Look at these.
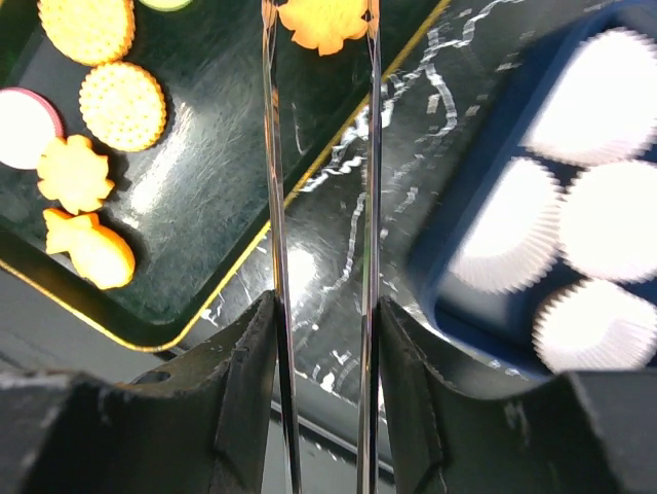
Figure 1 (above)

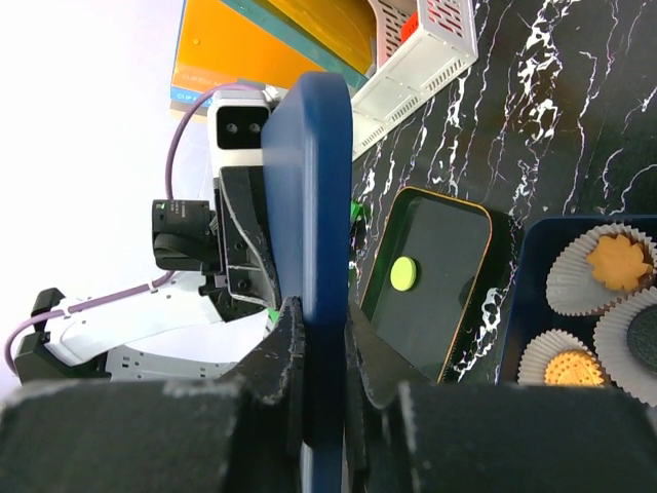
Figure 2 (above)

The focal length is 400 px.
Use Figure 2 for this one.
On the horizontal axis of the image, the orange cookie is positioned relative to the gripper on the right.
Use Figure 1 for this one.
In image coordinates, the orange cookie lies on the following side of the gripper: left.
